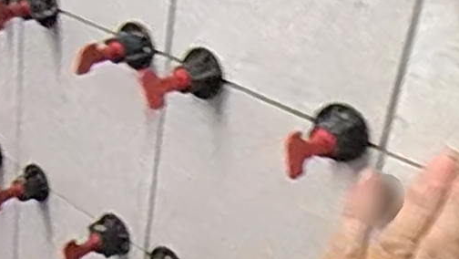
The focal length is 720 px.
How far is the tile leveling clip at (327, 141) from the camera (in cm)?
35.8
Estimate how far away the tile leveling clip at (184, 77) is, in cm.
41.3
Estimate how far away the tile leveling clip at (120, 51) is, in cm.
44.8
